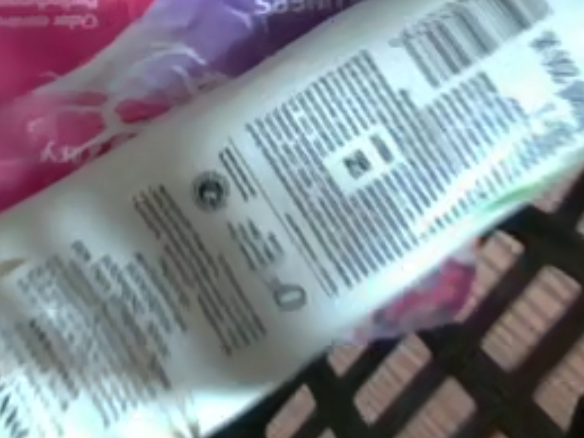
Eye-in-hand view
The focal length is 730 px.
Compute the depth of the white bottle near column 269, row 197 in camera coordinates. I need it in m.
0.144
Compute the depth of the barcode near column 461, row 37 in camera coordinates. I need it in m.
0.140
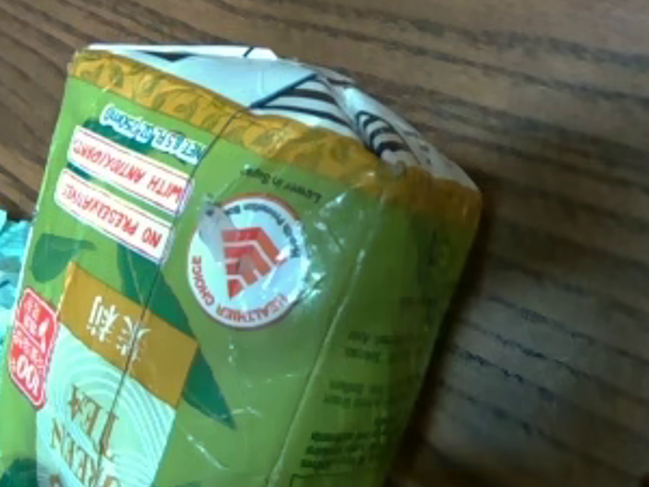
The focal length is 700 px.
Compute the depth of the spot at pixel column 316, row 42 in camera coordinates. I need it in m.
0.129
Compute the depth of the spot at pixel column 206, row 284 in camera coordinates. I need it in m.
0.085
